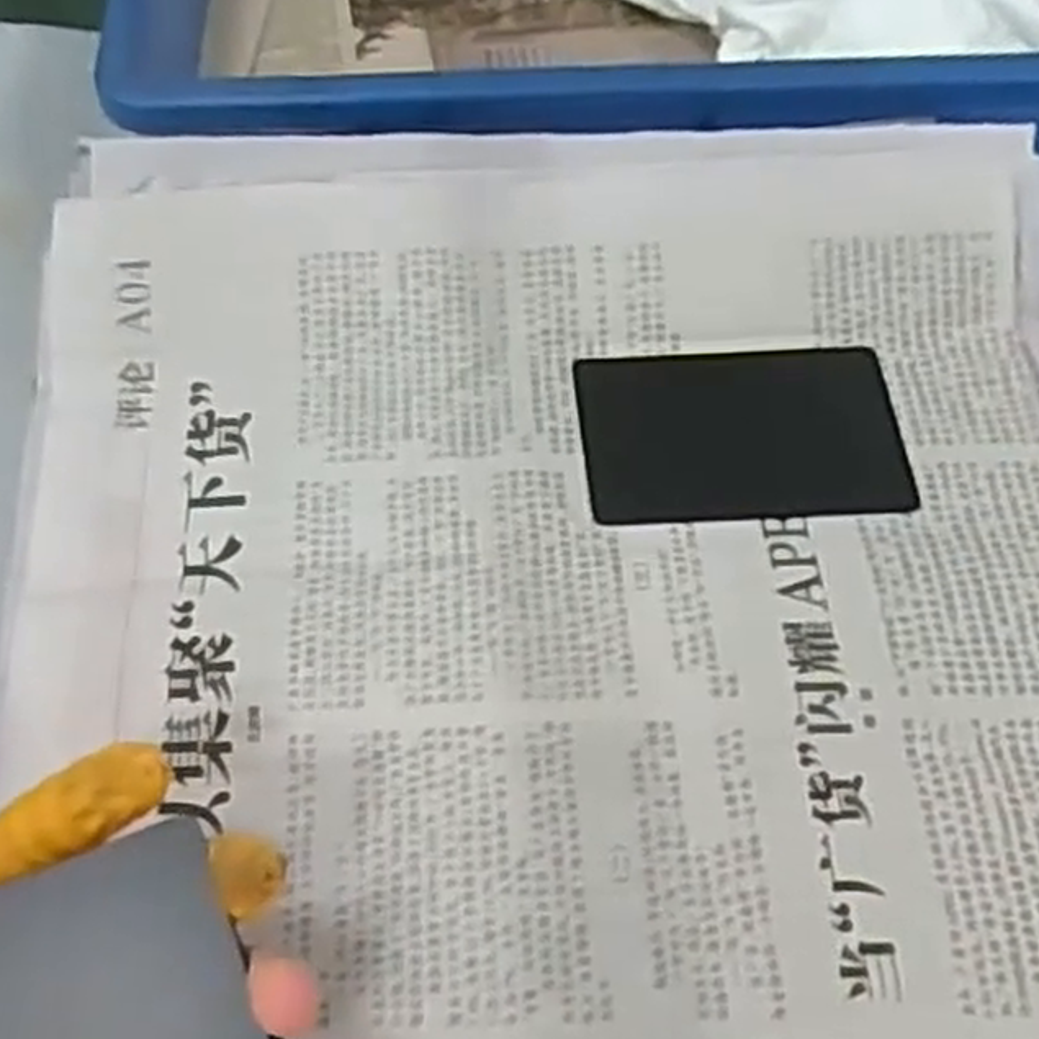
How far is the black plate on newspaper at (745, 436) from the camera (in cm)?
34.7
